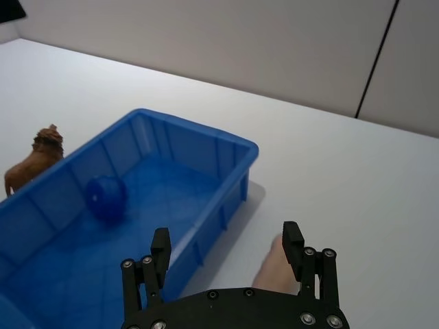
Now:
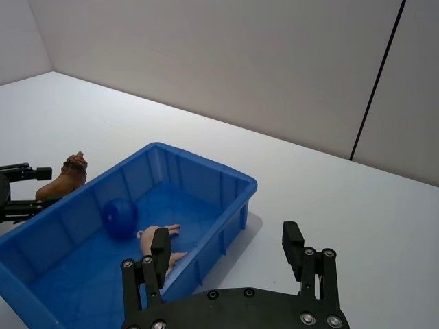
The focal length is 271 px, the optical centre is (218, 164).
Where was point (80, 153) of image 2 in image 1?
[53, 126]
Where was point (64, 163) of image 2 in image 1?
[35, 139]
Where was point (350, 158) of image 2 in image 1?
[356, 116]
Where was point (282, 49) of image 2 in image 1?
out of view
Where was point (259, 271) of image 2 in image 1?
[265, 246]
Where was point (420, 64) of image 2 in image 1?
out of view
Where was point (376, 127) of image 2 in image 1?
[386, 79]
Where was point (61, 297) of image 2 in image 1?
[44, 289]
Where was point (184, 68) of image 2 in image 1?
[166, 24]
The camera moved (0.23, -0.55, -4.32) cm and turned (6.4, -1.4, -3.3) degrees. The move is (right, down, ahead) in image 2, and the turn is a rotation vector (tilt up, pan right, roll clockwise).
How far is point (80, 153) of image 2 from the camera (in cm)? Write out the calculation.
Match in image 1: (53, 126)
Lens distortion: small
Corrected for the turn = (53, 126) rotated by (-6.4, 1.4, 3.3) degrees = (65, 148)
Disparity in x = 65 - 80 = -15 px
Pixels from centre = 65 - 218 = -153 px
Depth = (focal length × move right - pixels from centre × move ahead) / disparity = (271 × 0.23 - (-153) × (-4.32)) / (-15) = (62.33 - 660.96) / (-15) = -598.63 / (-15) = 39.9 cm
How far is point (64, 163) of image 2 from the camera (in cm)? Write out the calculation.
Match in image 1: (35, 139)
Lens distortion: small
Corrected for the turn = (35, 139) rotated by (-6.4, 1.4, 3.3) degrees = (46, 159)
Disparity in x = 46 - 64 = -18 px
Pixels from centre = 46 - 218 = -172 px
Depth = (focal length × move right - pixels from centre × move ahead) / disparity = (271 × 0.23 - (-172) × (-4.32)) / (-18) = (62.33 - 743.04) / (-18) = -680.71 / (-18) = 37.8 cm
